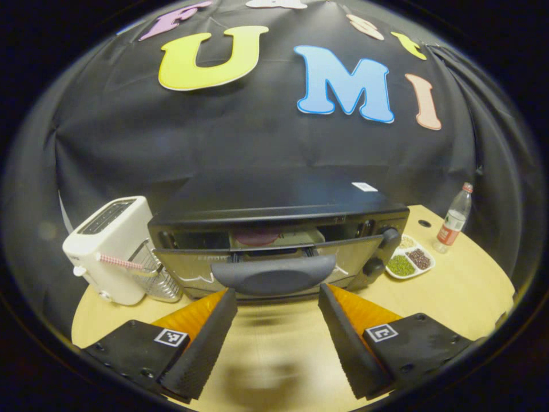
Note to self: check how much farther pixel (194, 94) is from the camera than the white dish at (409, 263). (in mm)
103
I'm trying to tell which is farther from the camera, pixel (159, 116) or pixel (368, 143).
pixel (368, 143)
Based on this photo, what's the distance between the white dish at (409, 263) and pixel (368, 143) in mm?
452
